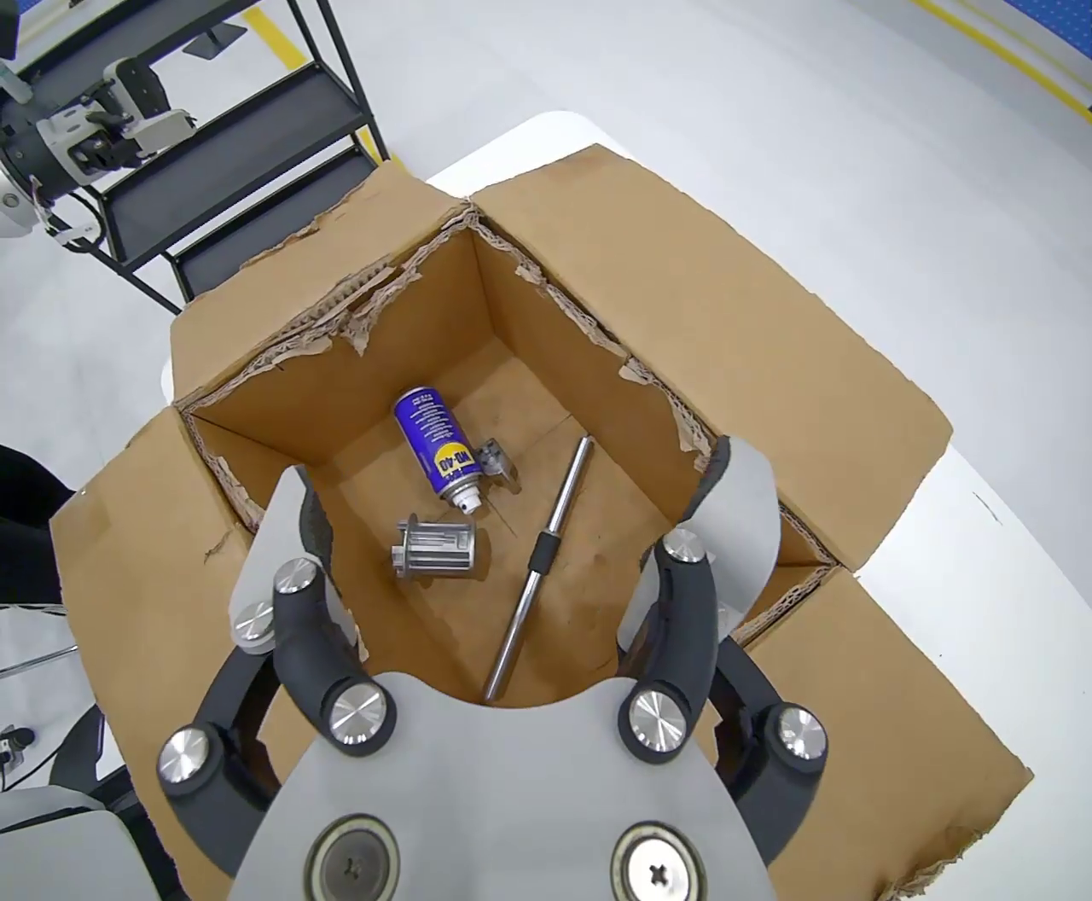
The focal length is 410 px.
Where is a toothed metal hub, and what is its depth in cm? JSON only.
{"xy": [437, 549], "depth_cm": 32.2}
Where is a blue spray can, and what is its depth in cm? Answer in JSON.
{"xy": [439, 453], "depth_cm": 34.8}
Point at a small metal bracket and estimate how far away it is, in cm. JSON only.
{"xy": [496, 463], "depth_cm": 36.3}
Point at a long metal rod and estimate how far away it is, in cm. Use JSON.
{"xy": [546, 546], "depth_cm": 33.9}
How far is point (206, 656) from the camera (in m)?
0.217
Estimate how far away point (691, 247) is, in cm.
24.8
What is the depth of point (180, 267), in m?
1.272
